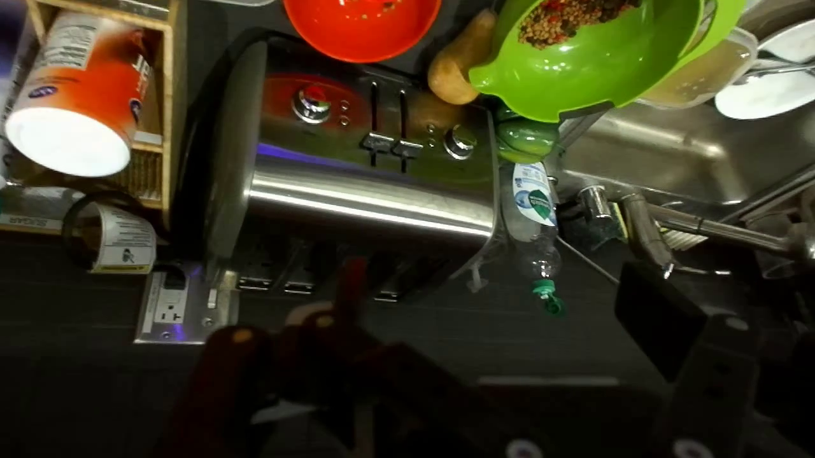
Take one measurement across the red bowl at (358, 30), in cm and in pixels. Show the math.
Actual size ≈ 12.0 cm
Edges: (297, 31), (426, 31)
Size in the image = 426 - 297 = 129 px
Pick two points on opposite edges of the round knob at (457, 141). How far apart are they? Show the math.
Actual size ≈ 3.4 cm
Edges: (445, 134), (472, 150)
Size in the image = √((472 - 445)² + (150 - 134)²) = 31 px
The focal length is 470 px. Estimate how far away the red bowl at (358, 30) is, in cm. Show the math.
Distance from the camera = focal length · actual size / size in the image = 470 · 12.0 / 129 = 43.7 cm
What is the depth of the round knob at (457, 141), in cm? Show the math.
Distance from the camera = focal length · actual size / size in the image = 470 · 3.4 / 31 = 51.5 cm
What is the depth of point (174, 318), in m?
0.562
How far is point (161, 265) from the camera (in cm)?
57.4
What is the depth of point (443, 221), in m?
0.482
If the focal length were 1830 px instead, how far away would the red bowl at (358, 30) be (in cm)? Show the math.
Distance from the camera = focal length · actual size / size in the image = 1830 · 12.0 / 129 = 170.2 cm
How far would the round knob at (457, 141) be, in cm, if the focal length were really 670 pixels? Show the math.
Distance from the camera = focal length · actual size / size in the image = 670 · 3.4 / 31 = 73.5 cm
